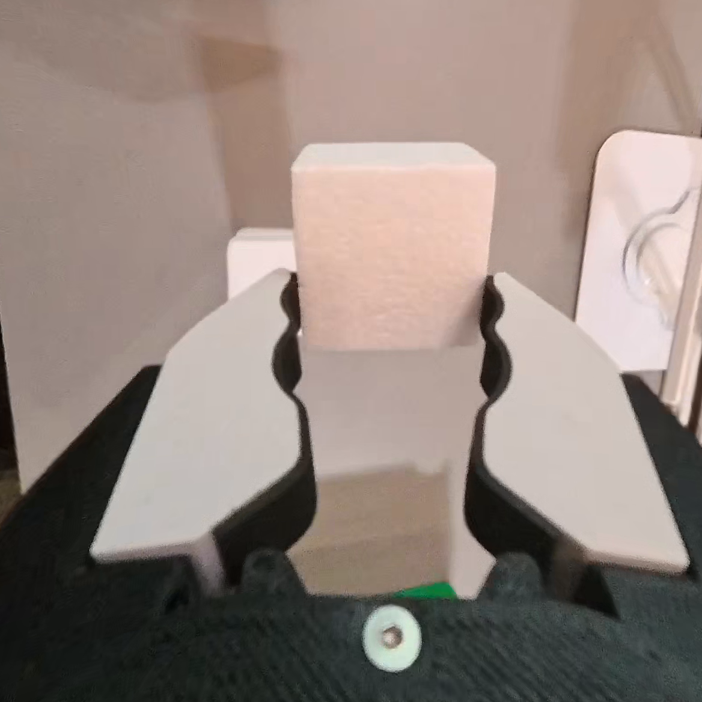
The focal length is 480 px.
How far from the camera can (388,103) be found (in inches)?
14.18

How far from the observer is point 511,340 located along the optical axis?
3.91 inches

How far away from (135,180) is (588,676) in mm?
383

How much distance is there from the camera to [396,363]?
1.405 ft

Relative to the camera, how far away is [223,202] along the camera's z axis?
365 millimetres

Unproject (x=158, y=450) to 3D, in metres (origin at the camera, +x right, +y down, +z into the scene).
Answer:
(-0.029, 0.015, 0.080)

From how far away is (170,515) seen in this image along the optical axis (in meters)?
0.071

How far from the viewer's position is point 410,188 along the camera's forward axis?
11.0 centimetres

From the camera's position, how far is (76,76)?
12.84 inches

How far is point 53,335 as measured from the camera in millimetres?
375

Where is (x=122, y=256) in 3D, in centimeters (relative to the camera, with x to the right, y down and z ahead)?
(-16.5, -7.1, 36.6)

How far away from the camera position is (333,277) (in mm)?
122

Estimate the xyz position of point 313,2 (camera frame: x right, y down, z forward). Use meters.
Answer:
(-0.027, -0.254, 0.331)

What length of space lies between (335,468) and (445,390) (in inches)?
4.75

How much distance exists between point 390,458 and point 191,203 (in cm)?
27.5
